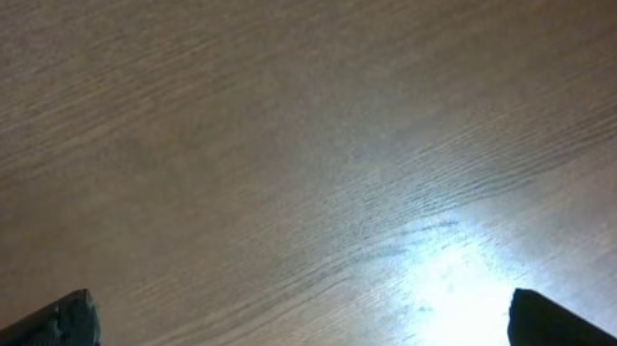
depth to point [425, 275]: 13.1 in.
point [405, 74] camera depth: 11.7 in.
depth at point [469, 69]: 12.2 in.
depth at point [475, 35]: 12.1 in.
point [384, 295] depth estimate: 12.9 in.
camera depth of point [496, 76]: 12.5 in.
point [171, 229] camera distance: 10.9 in.
